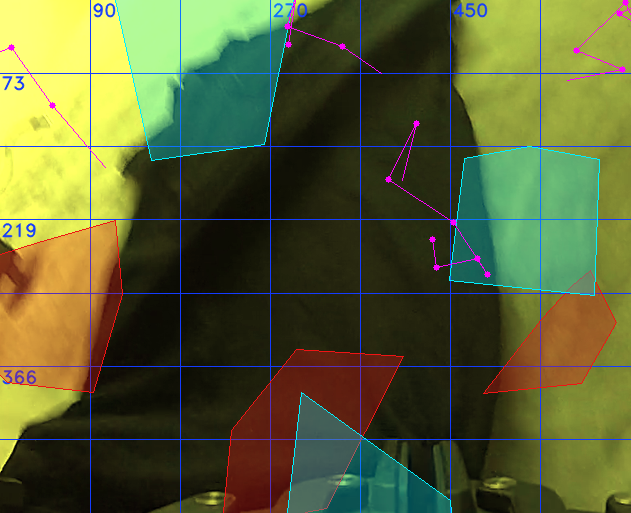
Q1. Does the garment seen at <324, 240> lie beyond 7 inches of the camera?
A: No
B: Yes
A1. B

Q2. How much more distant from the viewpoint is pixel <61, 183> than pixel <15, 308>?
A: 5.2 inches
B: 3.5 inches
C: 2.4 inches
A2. A

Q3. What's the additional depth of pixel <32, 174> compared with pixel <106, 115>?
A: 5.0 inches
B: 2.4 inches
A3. A

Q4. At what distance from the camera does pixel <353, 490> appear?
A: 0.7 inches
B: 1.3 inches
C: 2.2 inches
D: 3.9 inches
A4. D

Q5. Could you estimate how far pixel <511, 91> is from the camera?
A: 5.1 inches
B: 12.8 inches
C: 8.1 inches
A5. B

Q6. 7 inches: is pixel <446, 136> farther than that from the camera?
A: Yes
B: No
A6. A

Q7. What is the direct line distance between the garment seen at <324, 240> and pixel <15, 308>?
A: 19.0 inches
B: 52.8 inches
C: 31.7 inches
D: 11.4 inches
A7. A

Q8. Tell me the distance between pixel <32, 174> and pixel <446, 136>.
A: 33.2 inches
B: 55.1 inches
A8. A

